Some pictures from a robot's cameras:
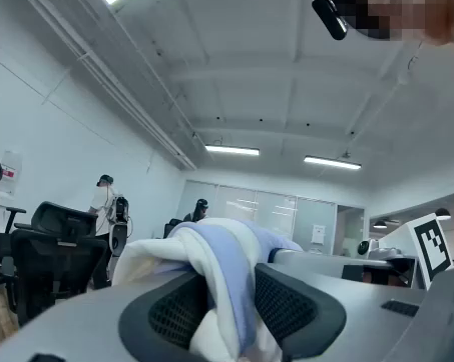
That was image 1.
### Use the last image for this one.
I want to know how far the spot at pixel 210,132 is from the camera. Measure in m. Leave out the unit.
3.9

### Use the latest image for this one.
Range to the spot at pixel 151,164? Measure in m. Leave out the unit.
3.3

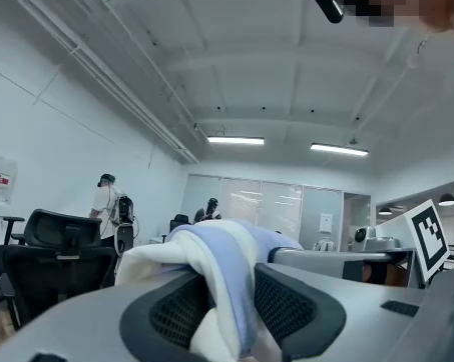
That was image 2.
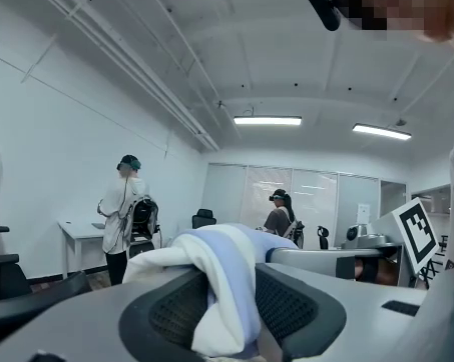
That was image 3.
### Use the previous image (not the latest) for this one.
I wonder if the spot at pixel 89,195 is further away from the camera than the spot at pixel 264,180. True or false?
false

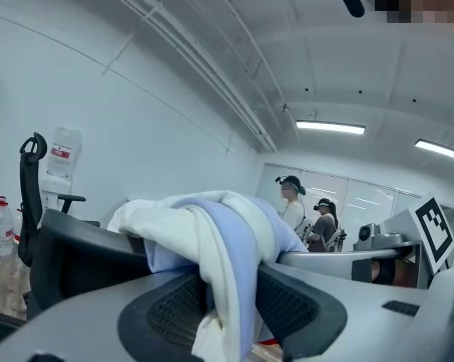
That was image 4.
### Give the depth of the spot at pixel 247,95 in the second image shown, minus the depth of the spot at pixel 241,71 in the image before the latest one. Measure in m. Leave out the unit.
0.4

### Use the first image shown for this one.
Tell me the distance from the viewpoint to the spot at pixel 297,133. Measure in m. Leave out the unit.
3.1

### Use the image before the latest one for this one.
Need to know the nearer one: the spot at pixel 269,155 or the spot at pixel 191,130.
spot at pixel 191,130

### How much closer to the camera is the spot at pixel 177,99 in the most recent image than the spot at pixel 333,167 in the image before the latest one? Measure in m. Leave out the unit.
1.0

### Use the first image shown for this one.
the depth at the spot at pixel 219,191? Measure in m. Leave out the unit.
4.1

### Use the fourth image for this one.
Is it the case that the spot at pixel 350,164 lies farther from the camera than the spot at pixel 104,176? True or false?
true

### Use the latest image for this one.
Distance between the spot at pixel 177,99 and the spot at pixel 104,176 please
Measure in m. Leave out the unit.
1.4

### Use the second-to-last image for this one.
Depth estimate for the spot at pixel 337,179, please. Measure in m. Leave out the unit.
2.9

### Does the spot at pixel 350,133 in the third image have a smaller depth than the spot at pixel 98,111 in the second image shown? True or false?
false

